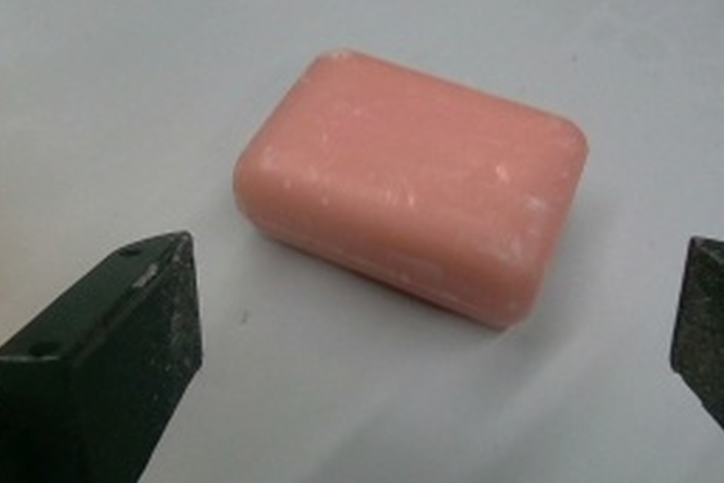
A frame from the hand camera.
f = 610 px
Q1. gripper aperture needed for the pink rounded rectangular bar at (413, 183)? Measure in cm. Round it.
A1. 7 centimetres

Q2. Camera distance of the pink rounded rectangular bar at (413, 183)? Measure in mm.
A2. 138 millimetres

